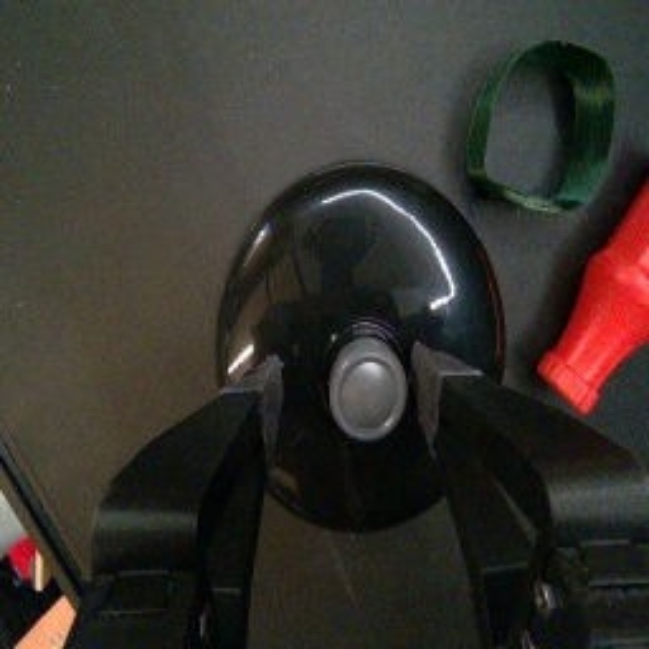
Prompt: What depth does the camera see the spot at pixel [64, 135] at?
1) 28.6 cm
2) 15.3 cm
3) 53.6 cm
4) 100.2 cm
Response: 2

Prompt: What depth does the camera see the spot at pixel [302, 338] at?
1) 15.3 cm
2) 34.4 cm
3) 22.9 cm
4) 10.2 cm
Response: 1

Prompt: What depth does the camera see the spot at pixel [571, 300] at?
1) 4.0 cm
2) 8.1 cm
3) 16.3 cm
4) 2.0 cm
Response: 3

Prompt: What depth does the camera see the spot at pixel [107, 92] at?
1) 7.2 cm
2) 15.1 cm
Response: 2

